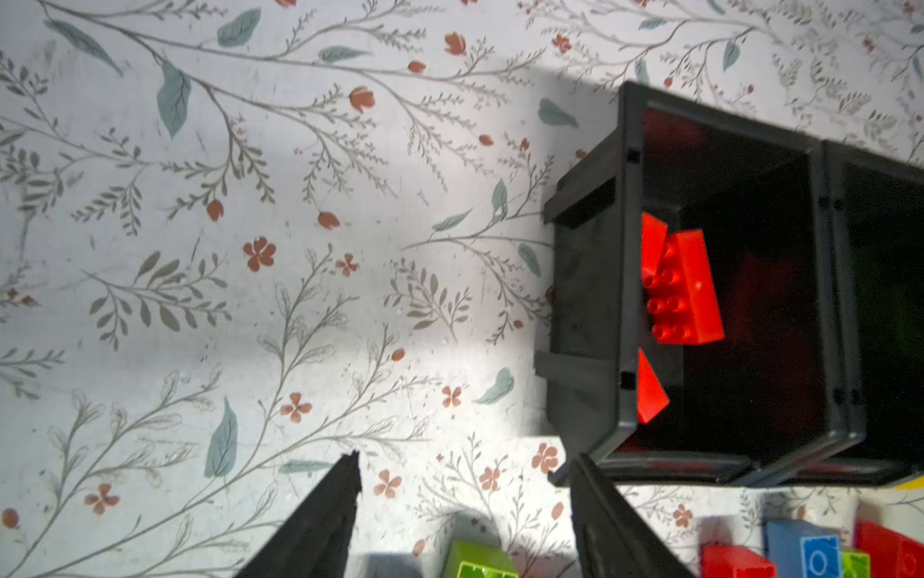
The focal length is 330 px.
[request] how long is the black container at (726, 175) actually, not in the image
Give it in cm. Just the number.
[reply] 18.5
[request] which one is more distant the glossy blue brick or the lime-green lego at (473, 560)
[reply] glossy blue brick
